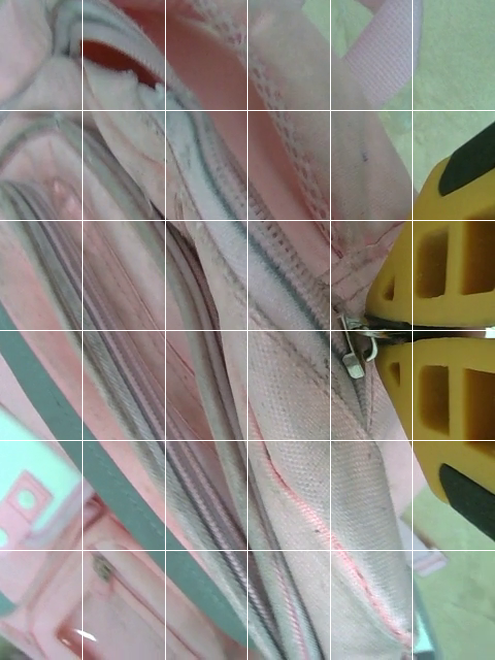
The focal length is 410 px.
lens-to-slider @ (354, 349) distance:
3.4 inches.
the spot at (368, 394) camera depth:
3.5 inches.
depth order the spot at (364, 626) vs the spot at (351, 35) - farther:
The spot at (351, 35).
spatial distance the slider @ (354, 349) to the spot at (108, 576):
9.4 inches.
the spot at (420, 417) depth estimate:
2.8 inches.
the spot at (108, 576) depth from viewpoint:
9.6 inches.
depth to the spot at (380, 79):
8.6 inches.
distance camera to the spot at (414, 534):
11.5 inches.
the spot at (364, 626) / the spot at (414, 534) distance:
9.4 inches.
